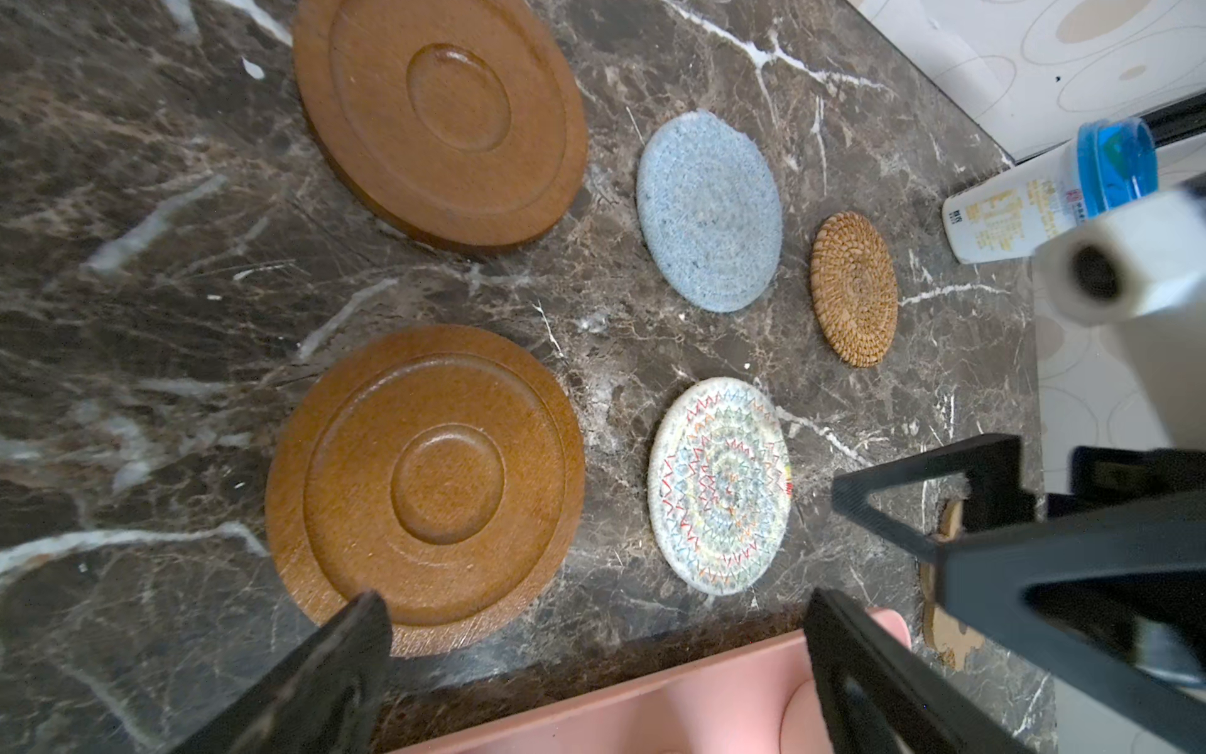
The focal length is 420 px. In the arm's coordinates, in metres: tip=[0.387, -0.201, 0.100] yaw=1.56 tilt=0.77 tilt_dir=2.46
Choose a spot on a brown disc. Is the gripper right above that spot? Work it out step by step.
Brown disc: pixel (441, 98)
Spot straight below the gripper: (491, 538)
Offset right in the image ≈ -0.025 m
Offset up in the image ≈ 0.159 m
Image right, in the arm's axes = (cos(yaw), sin(yaw)) = (cos(1.56), sin(1.56)) = (0.011, 1.000)
Image up, in the arm's axes = (-sin(yaw), cos(yaw)) = (-1.000, 0.011)
Move = offset right × image right + offset up × image up = -0.025 × (0.011, 1.000) + 0.159 × (-1.000, 0.011) = (-0.159, -0.023) m
Target = tip + move = (0.387, -0.201) + (-0.159, -0.023) = (0.228, -0.224) m
Length of the move = √((-0.159)² + (-0.023)²) = 0.161 m
Lined up (within 0.02 m)? 0.161 ≥ 0.02, so no
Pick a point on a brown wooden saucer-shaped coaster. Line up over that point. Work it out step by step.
Brown wooden saucer-shaped coaster: pixel (429, 475)
Spot straight below the gripper: (491, 538)
Offset right in the image ≈ -0.022 m
Offset up in the image ≈ 0.024 m
Image right, in the arm's axes = (cos(yaw), sin(yaw)) = (cos(1.56), sin(1.56)) = (0.011, 1.000)
Image up, in the arm's axes = (-sin(yaw), cos(yaw)) = (-1.000, 0.011)
Move = offset right × image right + offset up × image up = -0.022 × (0.011, 1.000) + 0.024 × (-1.000, 0.011) = (-0.024, -0.022) m
Target = tip + move = (0.387, -0.201) + (-0.024, -0.022) = (0.363, -0.223) m
Length of the move = √((-0.024)² + (-0.022)²) = 0.033 m
Lined up already (within 0.02 m)? 0.033 ≥ 0.02, so no
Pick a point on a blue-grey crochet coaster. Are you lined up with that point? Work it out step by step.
Blue-grey crochet coaster: pixel (710, 210)
Spot straight below the gripper: (491, 538)
Offset right in the image ≈ 0.117 m
Offset up in the image ≈ 0.151 m
Image right, in the arm's axes = (cos(yaw), sin(yaw)) = (cos(1.56), sin(1.56)) = (0.011, 1.000)
Image up, in the arm's axes = (-sin(yaw), cos(yaw)) = (-1.000, 0.011)
Move = offset right × image right + offset up × image up = 0.117 × (0.011, 1.000) + 0.151 × (-1.000, 0.011) = (-0.150, 0.119) m
Target = tip + move = (0.387, -0.201) + (-0.150, 0.119) = (0.237, -0.082) m
Length of the move = √((-0.150)² + 0.119²) = 0.191 m
Lined up (within 0.02 m)? 0.191 ≥ 0.02, so no
